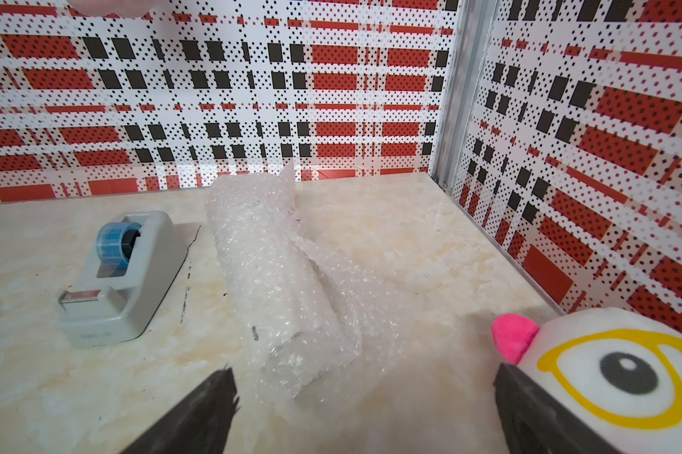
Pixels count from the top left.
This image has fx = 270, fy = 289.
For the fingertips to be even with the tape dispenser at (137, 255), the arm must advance 0.147 m.
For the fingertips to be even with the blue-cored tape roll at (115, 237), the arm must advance 0.147 m.
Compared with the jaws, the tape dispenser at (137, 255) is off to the left.
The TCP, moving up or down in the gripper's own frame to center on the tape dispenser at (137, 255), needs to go 0.035 m down.
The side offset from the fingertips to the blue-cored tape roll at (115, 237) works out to 0.217 m to the left.
